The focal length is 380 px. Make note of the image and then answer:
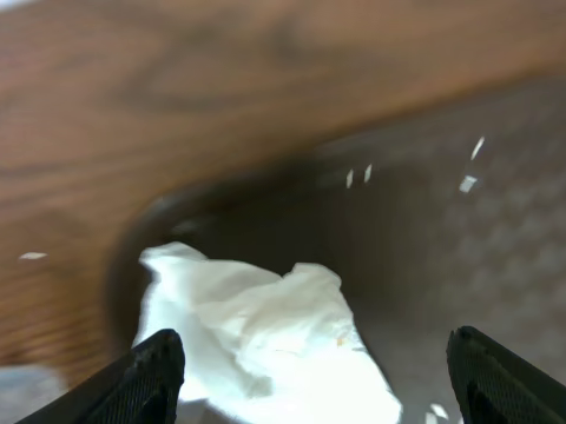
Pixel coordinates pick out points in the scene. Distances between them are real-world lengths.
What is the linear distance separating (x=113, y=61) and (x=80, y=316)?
146mm

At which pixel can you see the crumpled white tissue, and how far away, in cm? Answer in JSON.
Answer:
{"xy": [255, 336], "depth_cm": 14.7}

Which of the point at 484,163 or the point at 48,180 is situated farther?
the point at 48,180

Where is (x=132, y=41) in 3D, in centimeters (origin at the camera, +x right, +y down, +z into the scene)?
(-9.0, -10.3, 23.8)

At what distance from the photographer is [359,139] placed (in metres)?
0.198

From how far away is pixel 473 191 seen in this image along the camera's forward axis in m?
0.184

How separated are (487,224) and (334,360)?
99 mm

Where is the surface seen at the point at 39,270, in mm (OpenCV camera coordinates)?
(-121, 29, 201)

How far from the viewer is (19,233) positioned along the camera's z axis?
0.684 ft

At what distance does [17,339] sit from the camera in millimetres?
191

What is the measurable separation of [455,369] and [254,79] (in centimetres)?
18.3

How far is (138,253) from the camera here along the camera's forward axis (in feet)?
0.635

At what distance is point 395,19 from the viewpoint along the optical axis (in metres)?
0.223

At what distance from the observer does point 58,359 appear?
0.185 metres

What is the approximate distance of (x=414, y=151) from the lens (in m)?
0.193

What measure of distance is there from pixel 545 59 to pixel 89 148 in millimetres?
261

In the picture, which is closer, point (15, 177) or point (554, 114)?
point (554, 114)

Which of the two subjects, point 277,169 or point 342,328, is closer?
point 342,328
